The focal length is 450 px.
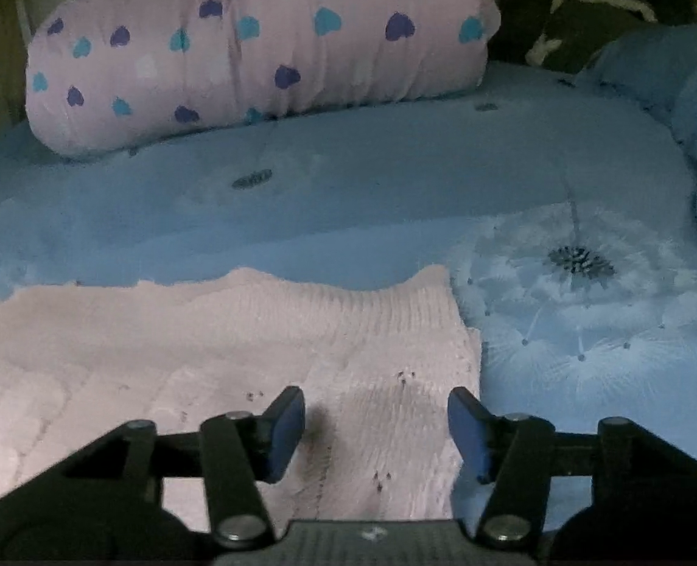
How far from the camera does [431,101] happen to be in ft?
2.171

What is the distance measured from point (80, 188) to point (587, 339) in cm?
73.4

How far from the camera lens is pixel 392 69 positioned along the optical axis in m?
0.610

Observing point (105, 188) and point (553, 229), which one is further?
point (105, 188)

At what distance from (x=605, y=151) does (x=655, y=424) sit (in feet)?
1.165

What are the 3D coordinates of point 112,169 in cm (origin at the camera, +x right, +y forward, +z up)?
(-40.3, 68.0, 19.2)

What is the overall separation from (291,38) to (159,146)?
29.7 cm

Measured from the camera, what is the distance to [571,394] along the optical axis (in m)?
0.196

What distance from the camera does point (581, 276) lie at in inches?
10.36

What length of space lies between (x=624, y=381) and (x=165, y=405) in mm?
228

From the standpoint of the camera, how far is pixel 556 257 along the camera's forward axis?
0.283m

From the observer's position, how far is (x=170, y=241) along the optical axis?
0.406 m

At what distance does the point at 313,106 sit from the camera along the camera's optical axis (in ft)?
2.217

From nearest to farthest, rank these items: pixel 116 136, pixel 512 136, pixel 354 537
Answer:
1. pixel 354 537
2. pixel 512 136
3. pixel 116 136

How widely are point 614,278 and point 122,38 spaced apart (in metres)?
0.771

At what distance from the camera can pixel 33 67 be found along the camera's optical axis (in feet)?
2.083

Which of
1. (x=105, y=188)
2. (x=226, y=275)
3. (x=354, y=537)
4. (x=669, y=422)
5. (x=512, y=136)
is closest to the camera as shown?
(x=354, y=537)

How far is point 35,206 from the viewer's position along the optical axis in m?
0.632

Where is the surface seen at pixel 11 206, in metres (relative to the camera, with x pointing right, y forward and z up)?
(-0.638, 0.670, 0.144)

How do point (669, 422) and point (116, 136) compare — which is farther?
point (116, 136)

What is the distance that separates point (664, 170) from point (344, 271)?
0.342 metres

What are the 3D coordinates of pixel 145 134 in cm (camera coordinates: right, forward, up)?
(-36.0, 71.3, 26.1)

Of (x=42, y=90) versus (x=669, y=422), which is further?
(x=42, y=90)
